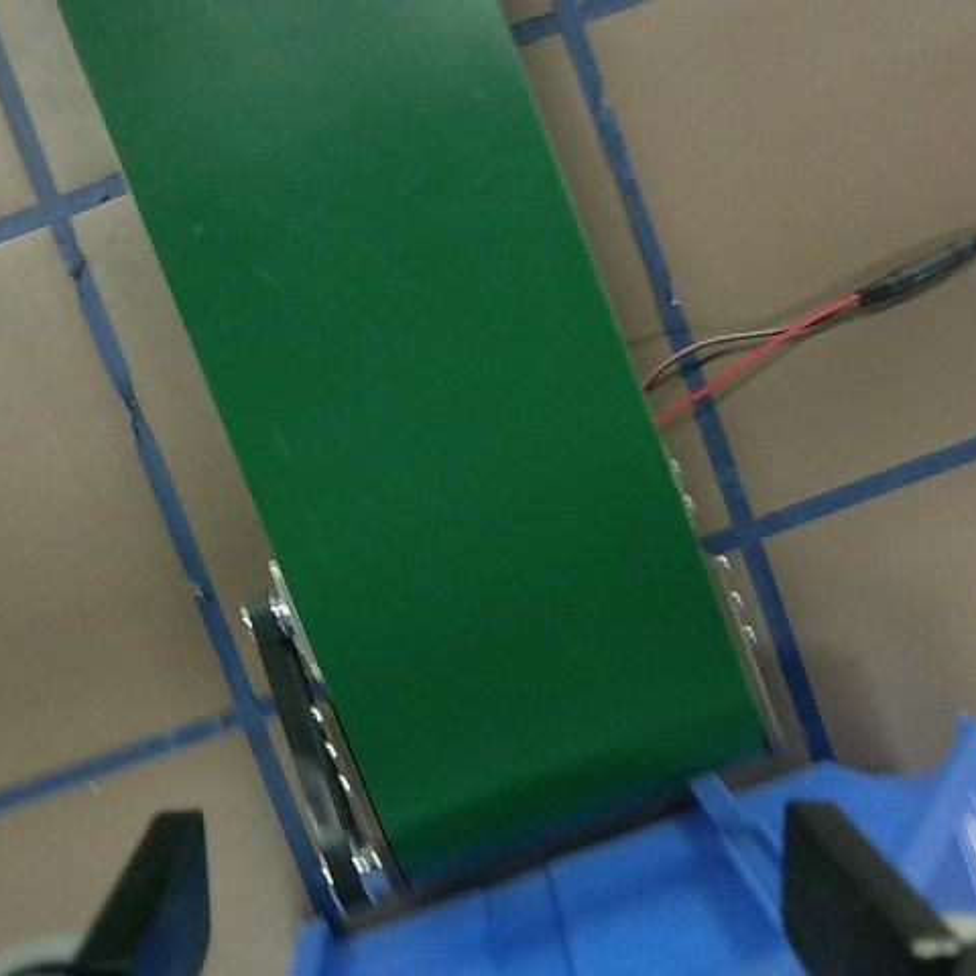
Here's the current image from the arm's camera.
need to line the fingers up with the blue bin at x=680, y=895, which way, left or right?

right

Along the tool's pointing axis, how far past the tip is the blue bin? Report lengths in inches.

7 in

